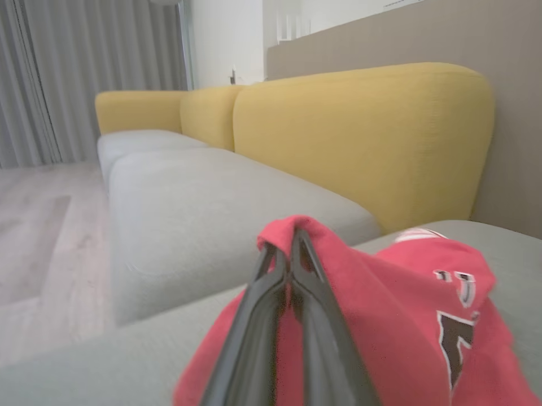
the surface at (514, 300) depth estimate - 275 millimetres.
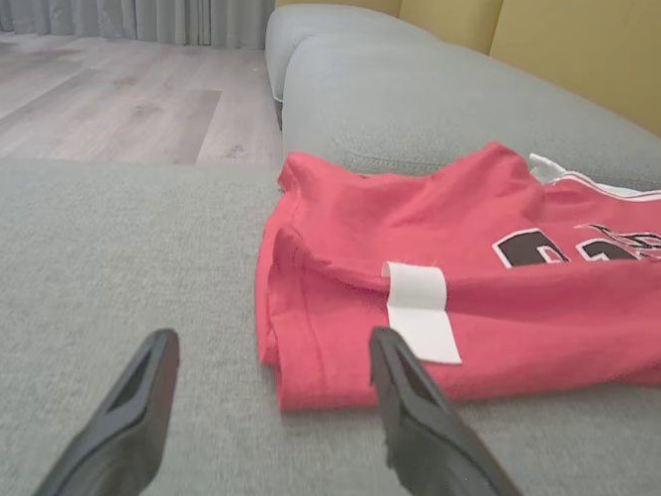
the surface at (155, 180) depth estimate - 359 millimetres.
